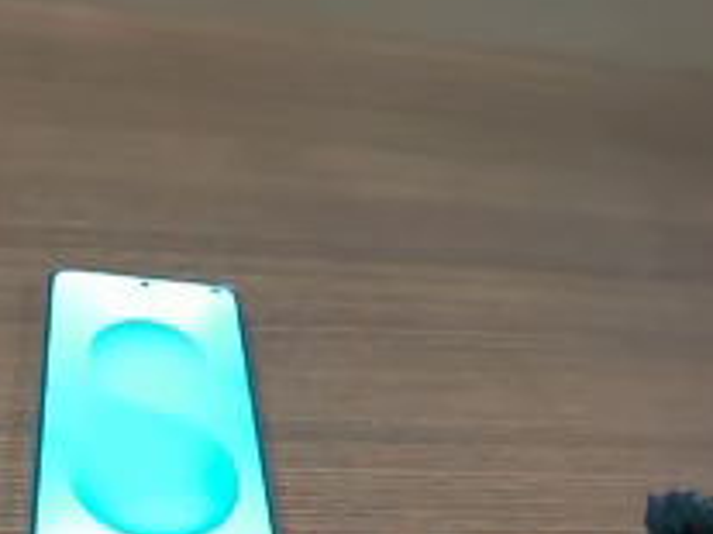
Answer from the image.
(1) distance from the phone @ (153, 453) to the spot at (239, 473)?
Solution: about 0.027 m
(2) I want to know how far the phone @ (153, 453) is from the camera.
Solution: about 0.340 m
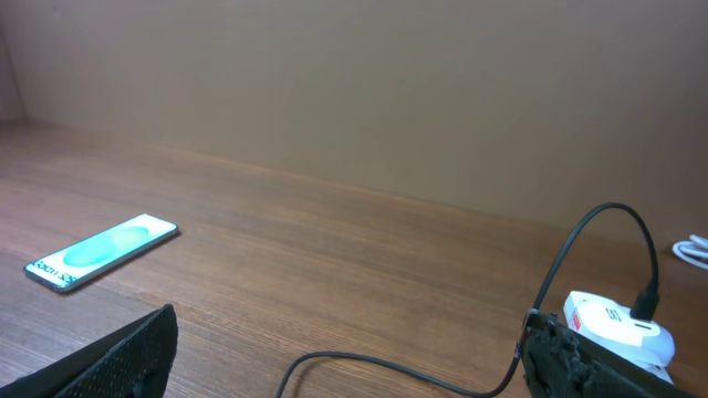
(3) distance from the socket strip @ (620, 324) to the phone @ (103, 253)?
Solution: about 0.514 m
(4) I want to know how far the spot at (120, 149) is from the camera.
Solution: about 0.694 m
